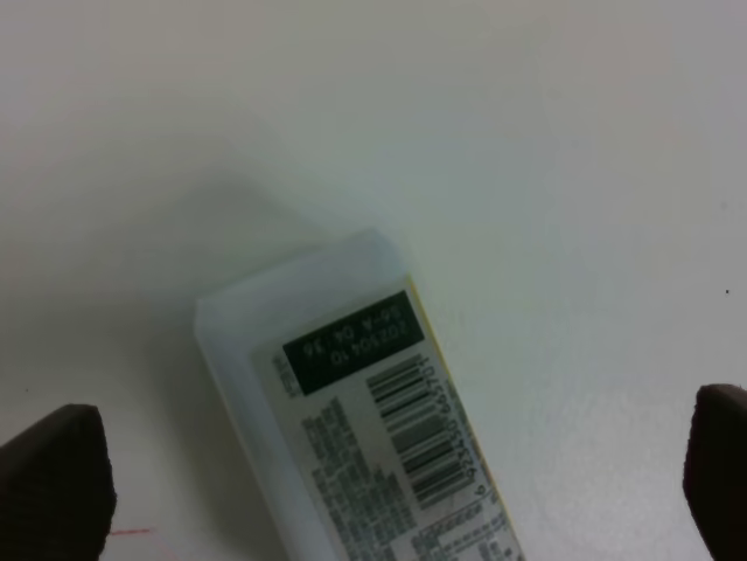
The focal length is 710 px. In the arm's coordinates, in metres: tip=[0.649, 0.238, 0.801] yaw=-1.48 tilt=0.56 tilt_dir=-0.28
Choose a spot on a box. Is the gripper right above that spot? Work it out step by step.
Box: at (361, 443)
Spot straight below the gripper: (389, 443)
Gap right in the picture: about -0.005 m
Gap up in the picture: about 0.000 m
Picture right, in the arm's axes = (cos(yaw), sin(yaw)) = (cos(-1.48), sin(-1.48)) = (0.091, -0.996)
Picture up, in the arm's axes = (-sin(yaw), cos(yaw)) = (0.996, 0.091)
Move = gap right * picture right + gap up * picture up = -0.005 * (0.091, -0.996) + 0.000 * (0.996, 0.091) = (0.000, 0.005) m
New position = tip + move = (0.649, 0.238) + (0.000, 0.005) = (0.649, 0.243) m
Length of the move = sqrt(0.000^2 + 0.005^2) = 0.005 m
Lined up (within 0.02 m)? 0.005 < 0.02, so yes
